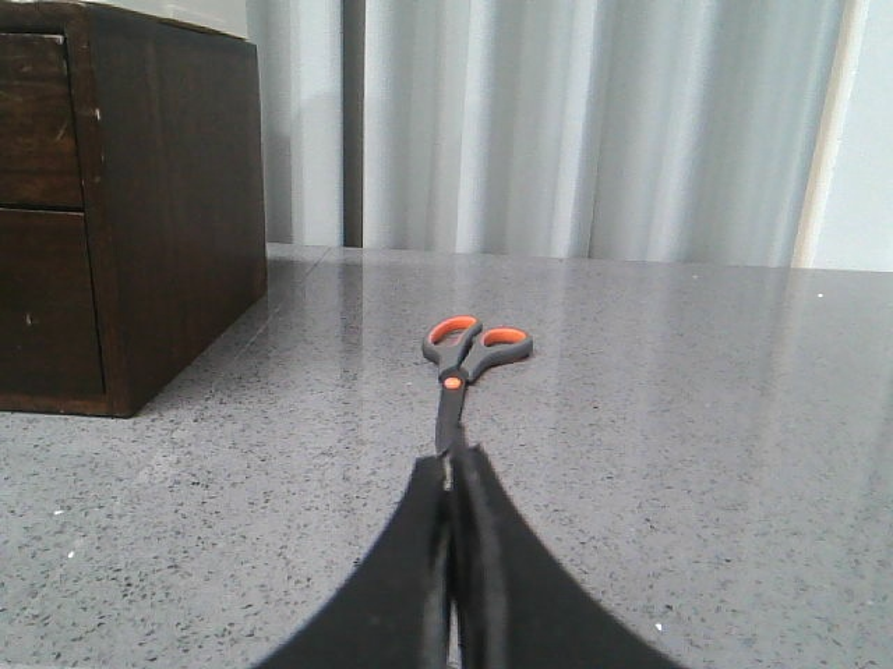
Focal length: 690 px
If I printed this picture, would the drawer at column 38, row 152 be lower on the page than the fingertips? No.
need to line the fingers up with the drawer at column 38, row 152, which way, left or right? Left.
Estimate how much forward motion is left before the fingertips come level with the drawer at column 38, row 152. 24 cm.
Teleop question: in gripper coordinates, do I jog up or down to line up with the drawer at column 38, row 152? Up.
